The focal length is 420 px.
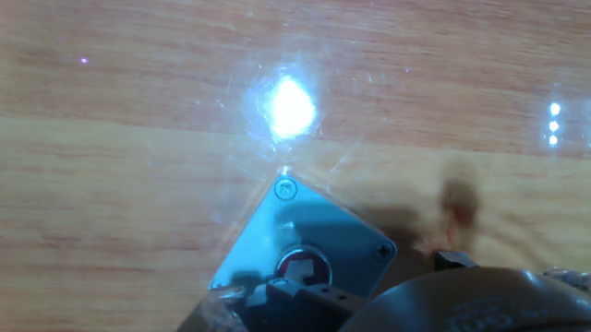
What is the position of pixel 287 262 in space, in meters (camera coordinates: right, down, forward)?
(-0.007, 0.044, 0.198)

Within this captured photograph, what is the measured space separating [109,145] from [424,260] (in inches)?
9.39

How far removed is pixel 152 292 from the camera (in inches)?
11.72

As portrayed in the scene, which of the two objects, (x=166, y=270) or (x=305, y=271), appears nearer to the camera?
(x=305, y=271)

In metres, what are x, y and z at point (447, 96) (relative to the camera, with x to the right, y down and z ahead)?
(0.105, -0.052, 0.301)

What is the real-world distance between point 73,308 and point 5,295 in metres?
0.05

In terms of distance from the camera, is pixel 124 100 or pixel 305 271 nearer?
pixel 305 271

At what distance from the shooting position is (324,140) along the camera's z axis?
0.980ft

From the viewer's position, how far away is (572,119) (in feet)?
1.00

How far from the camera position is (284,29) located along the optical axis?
29.6cm

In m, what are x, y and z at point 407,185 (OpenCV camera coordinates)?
(0.077, 0.012, 0.302)

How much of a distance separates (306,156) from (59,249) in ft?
0.61

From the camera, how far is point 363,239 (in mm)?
213

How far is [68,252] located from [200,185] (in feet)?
0.34

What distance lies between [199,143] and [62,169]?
96mm

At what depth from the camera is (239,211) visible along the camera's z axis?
0.978ft

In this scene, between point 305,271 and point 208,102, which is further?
point 208,102

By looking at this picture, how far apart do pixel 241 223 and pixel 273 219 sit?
89mm

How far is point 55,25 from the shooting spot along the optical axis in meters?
0.29

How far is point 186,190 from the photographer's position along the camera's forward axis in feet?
0.97

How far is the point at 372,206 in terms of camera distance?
11.87 inches
